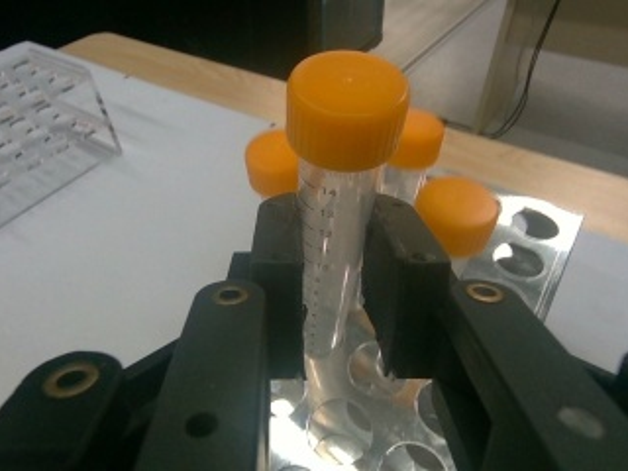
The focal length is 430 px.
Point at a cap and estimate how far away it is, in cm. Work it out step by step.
Position in the image: (418, 148)
Edges: (409, 167), (430, 114)
Apparent size = √((430 - 409)² + (167 - 114)²) = 57 px
Real size ≈ 1.9 cm
Distance from the camera = focal length · real size / apparent size = 430 · 1.9 / 57 = 14.3 cm
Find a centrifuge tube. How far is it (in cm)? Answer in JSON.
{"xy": [346, 85], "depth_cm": 6.4}
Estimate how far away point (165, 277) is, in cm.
26.4
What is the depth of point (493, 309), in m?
0.070
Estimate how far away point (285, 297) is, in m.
0.077
